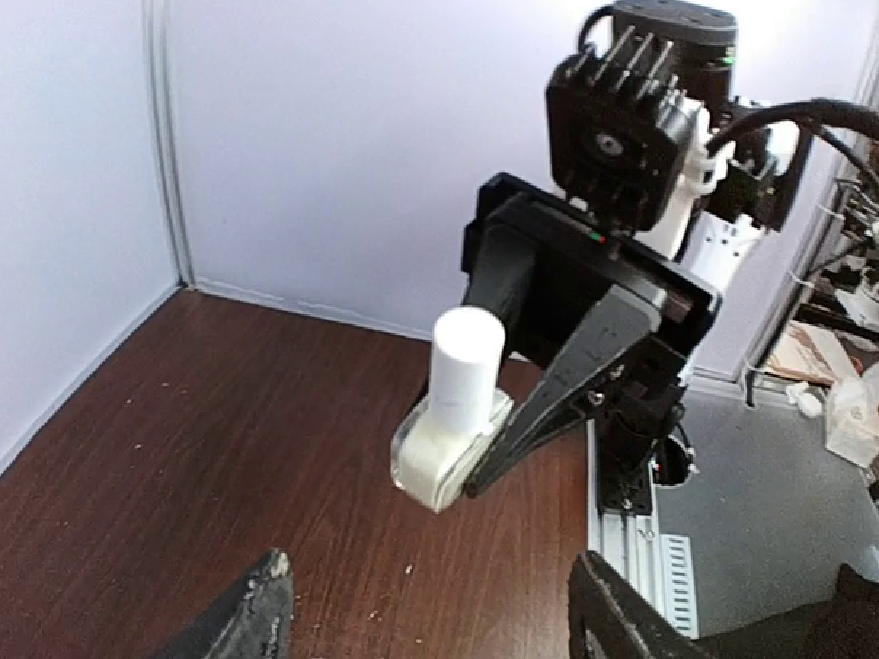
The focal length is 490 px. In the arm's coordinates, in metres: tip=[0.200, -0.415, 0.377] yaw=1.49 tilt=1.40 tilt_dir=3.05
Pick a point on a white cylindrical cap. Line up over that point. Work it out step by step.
White cylindrical cap: pixel (464, 368)
Going straight down, the gripper lands: below the image
Offset right in the image ≈ 0.005 m
Offset up in the image ≈ 0.037 m
Image right, in the arm's axes = (cos(yaw), sin(yaw)) = (cos(1.49), sin(1.49)) = (0.081, 0.997)
Image up, in the arm's axes = (-sin(yaw), cos(yaw)) = (-0.997, 0.081)
Move = offset right * image right + offset up * image up = 0.005 * (0.081, 0.997) + 0.037 * (-0.997, 0.081) = (-0.036, 0.008) m
Goal = tip + move = (0.200, -0.415) + (-0.036, 0.008) = (0.164, -0.407) m
Distance to move = sqrt((-0.036)^2 + 0.008^2) = 0.037 m
Lined up before moving (within 0.02 m)? 0.037 >= 0.02, so no
